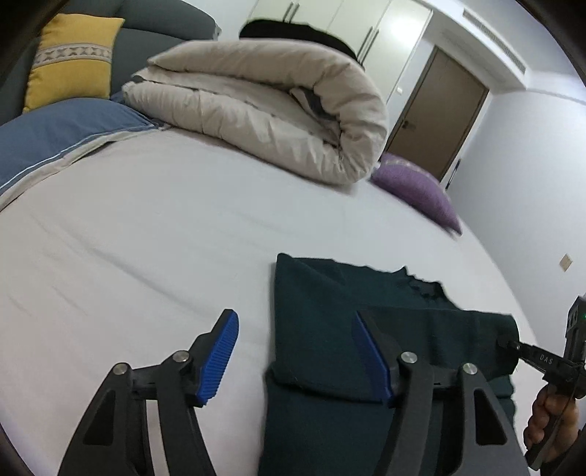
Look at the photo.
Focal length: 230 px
estimated 3D distance, the point at 431,358 to the point at 333,166 = 16.9 inches
depth to the point at 333,166 = 19.0 inches
the point at 345,419 observed depth = 5.6 inches
the point at 259,441 depth value = 5.1 inches
which farther the point at 166,332 vs the point at 383,286 = the point at 383,286
